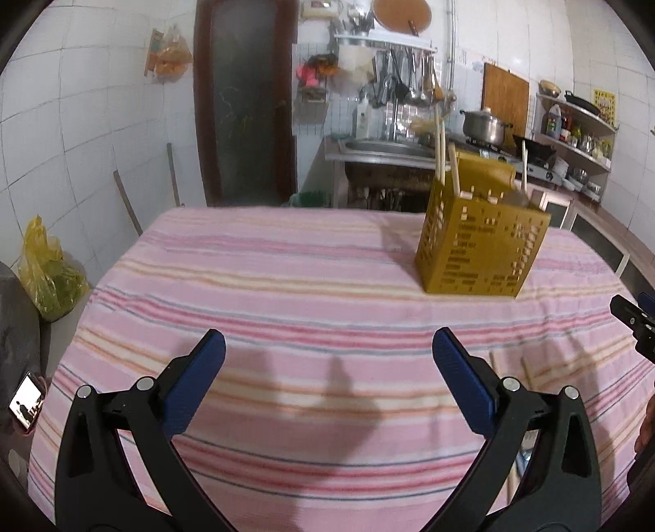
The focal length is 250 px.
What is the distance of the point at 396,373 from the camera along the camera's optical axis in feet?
0.673

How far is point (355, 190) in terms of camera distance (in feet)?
3.775

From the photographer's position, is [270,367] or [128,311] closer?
[270,367]

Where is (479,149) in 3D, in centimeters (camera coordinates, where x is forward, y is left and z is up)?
(96.9, -72.7, 53.3)

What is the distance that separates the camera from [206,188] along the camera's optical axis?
5.152 ft

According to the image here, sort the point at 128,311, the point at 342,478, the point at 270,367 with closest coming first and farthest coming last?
the point at 342,478 → the point at 270,367 → the point at 128,311

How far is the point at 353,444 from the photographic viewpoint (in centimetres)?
15.3

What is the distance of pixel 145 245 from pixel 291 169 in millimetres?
1304

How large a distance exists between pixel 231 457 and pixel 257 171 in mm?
1621

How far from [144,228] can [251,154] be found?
81.6cm

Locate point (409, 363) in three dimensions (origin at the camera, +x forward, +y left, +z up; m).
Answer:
(0.213, -0.076, -0.095)

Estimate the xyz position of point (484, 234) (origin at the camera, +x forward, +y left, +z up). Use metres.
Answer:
(0.241, -0.174, 0.029)

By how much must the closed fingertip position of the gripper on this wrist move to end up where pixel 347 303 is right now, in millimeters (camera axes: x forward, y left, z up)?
(144, -23, -12)

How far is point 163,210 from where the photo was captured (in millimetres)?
1407

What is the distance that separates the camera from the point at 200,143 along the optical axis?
1.380 metres

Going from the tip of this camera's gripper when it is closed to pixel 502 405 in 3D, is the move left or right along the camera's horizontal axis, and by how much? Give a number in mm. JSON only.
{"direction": "right", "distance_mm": 56}

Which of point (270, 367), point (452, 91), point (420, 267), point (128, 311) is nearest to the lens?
point (270, 367)

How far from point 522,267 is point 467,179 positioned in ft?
0.455

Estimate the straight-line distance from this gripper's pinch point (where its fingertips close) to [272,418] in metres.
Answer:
0.105

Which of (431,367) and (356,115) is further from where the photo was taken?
(356,115)

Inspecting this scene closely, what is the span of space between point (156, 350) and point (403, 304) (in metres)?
0.271

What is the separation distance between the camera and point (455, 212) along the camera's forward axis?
0.761 feet

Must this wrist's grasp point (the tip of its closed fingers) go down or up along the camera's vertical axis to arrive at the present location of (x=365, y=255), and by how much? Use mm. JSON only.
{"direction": "up", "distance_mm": 41}

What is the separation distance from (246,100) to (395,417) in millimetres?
1639

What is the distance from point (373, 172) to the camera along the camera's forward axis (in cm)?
104.1

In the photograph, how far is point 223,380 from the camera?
7.43 inches
